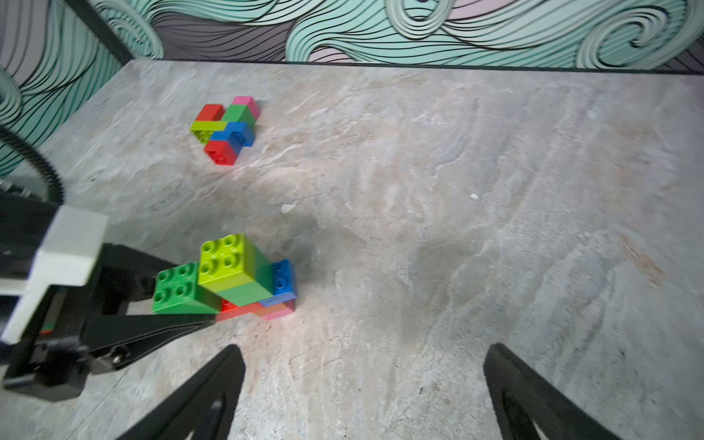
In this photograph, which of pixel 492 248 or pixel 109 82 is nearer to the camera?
pixel 492 248

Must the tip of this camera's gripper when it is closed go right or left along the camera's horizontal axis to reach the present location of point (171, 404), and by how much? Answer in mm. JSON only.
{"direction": "left", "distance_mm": 51}

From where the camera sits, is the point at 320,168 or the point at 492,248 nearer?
the point at 492,248

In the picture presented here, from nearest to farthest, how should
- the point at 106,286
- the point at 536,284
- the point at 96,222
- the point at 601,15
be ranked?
the point at 96,222, the point at 106,286, the point at 536,284, the point at 601,15

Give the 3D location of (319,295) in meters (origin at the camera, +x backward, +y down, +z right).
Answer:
(-0.283, 0.083, -0.044)

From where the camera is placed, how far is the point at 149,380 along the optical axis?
0.260 metres

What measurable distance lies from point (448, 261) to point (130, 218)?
1.494ft

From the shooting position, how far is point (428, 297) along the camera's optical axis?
0.268 m

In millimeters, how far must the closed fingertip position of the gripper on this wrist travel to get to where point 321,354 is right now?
182

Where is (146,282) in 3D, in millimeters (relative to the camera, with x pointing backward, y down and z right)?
(-202, 50, -175)

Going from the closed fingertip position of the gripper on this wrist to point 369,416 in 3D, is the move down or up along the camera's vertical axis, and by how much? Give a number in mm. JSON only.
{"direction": "down", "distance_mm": 119}

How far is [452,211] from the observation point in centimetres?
31.5

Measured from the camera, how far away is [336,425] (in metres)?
0.225

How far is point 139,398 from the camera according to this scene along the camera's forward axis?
0.831ft

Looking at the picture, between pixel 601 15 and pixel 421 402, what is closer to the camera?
pixel 421 402

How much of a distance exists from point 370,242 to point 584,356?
228 mm

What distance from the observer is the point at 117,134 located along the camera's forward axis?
476mm

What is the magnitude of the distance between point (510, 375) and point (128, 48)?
97.1 centimetres

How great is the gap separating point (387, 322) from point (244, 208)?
24.5cm

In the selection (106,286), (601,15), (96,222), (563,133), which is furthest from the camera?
(601,15)

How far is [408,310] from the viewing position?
0.868 feet

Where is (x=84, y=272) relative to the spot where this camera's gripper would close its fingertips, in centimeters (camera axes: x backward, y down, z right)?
(-4.0, -2.3, -15.1)

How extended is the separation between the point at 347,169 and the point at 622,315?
33.9 cm

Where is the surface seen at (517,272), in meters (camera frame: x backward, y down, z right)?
(-0.270, 0.056, 0.173)

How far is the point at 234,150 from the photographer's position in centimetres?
39.8

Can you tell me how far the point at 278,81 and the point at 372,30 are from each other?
20.4cm

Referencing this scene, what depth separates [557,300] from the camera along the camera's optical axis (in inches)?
9.96
